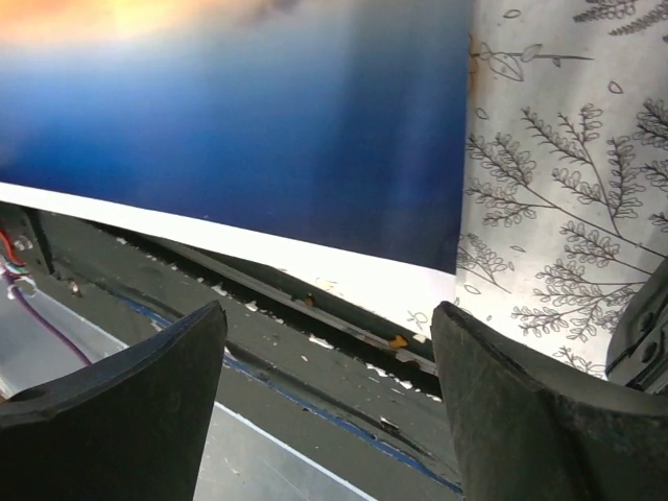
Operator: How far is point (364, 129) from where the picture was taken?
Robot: 17.1cm
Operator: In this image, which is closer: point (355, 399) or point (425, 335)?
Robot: Point (425, 335)
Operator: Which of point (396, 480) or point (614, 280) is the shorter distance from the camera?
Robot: Point (614, 280)
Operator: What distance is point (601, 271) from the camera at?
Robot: 15.3cm
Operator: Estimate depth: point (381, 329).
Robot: 22.8cm
